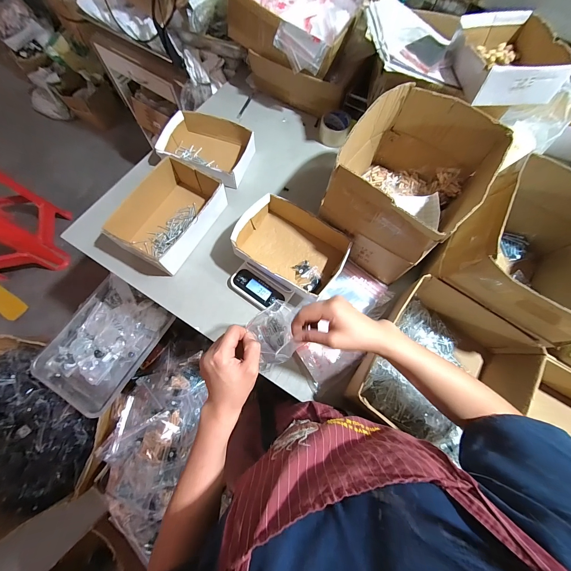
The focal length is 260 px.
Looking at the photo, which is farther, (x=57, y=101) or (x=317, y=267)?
(x=57, y=101)

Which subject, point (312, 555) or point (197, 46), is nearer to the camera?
point (312, 555)

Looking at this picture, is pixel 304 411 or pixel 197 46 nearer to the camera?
pixel 304 411

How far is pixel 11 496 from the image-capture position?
859mm

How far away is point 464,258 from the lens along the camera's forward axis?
1.627ft

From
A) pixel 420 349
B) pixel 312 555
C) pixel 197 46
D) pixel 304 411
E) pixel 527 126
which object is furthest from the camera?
pixel 197 46

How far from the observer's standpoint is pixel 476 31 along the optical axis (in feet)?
2.005

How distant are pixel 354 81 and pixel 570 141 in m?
0.728

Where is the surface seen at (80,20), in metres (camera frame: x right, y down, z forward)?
(-1.105, -1.427, 1.386)

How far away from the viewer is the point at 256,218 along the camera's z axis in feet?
2.141

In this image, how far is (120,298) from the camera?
0.887m

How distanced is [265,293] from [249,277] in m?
0.056

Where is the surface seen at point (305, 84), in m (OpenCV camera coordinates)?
(0.058, -0.584, 0.749)

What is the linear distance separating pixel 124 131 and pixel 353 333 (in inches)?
79.92

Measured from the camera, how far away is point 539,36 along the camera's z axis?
57.3 centimetres

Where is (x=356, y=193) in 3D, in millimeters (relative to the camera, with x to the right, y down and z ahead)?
(137, -178, 499)

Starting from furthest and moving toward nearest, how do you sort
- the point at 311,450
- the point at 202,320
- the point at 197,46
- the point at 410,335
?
the point at 197,46 > the point at 202,320 > the point at 410,335 > the point at 311,450

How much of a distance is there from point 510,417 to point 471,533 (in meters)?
0.209

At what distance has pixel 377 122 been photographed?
0.608 meters

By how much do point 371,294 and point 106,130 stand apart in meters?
2.095

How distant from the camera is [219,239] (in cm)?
67.7

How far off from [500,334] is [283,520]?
22.93 inches

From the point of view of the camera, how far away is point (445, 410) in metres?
0.388
